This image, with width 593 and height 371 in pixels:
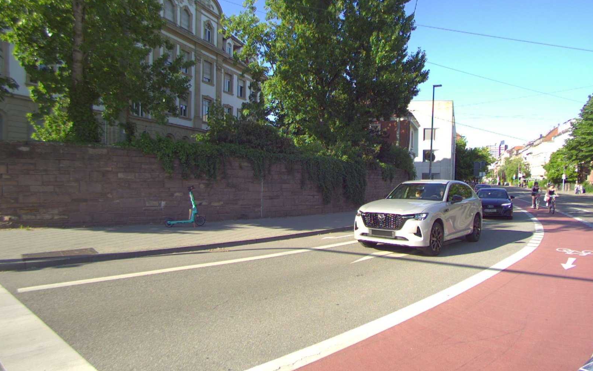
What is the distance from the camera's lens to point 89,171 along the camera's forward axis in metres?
10.9

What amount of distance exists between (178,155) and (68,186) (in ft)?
10.5

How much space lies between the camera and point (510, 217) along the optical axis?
1692 centimetres

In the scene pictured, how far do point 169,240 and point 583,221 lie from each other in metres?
16.2

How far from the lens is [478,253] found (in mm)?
8204

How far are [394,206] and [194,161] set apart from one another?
23.2 feet

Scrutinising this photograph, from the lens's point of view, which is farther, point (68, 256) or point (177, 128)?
point (177, 128)

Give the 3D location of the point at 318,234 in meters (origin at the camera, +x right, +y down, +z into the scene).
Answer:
(0.66, 1.44, 11.18)

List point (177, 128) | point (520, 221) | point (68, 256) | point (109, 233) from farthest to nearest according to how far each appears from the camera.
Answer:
point (177, 128) → point (520, 221) → point (109, 233) → point (68, 256)

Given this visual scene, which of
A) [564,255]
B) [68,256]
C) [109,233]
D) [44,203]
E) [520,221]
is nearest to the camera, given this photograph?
[68,256]

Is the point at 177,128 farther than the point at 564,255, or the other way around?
the point at 177,128

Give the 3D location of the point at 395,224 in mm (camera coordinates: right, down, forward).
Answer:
(2175, 825, 8112)

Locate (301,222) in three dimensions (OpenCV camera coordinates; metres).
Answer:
(0.18, 1.27, 13.07)

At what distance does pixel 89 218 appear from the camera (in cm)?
1090

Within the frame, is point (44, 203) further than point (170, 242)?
Yes

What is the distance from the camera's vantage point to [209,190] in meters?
12.8

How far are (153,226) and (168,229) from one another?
0.79 meters

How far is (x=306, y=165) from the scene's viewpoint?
15.7 m

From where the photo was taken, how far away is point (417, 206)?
798 centimetres

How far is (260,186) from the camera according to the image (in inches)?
554

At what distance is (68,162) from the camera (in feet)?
34.7

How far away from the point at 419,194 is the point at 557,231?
534 cm

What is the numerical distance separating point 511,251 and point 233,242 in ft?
21.8
